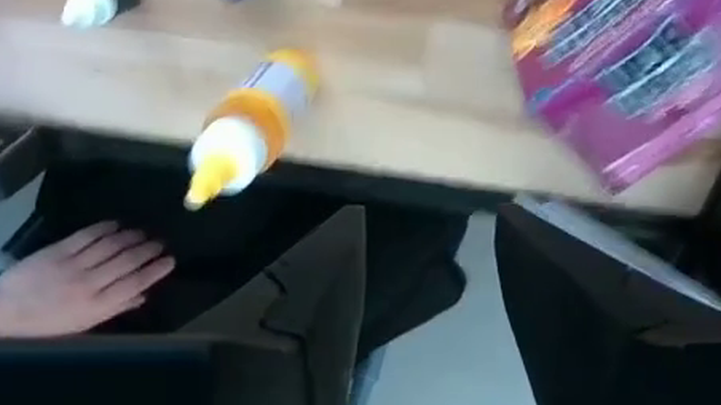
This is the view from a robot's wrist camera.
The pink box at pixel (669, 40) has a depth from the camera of 5.4 inches.
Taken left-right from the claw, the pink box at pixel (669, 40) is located 2.4 inches right.
